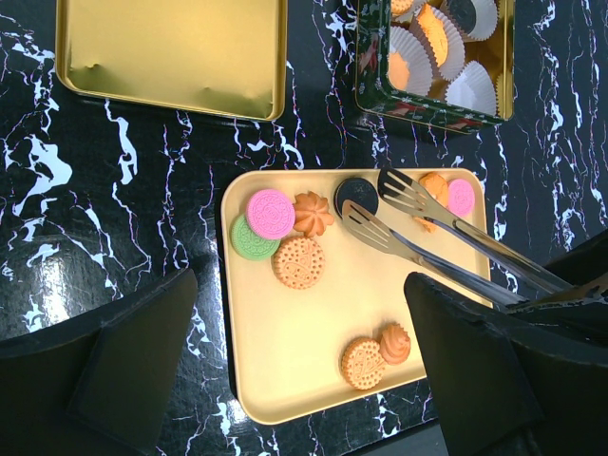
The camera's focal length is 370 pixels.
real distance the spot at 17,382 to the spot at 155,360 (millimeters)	54
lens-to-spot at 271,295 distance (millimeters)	332
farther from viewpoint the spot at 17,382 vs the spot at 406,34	spot at 406,34
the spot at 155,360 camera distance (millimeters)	110
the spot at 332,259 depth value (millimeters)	359
